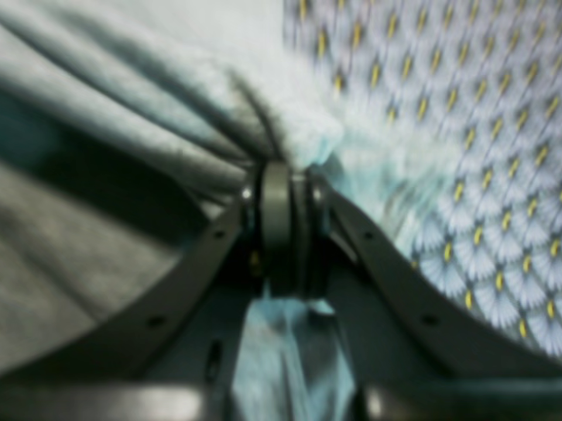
Depth reading at the T-shirt at x=37, y=233, in mm? -> About 128 mm.
In terms of distance to the camera, which is greater: the spot at x=388, y=213 or the spot at x=516, y=95? -> The spot at x=516, y=95 is farther.
Given the spot at x=538, y=203 and the spot at x=181, y=114, return the one closer to the camera. -> It's the spot at x=181, y=114.
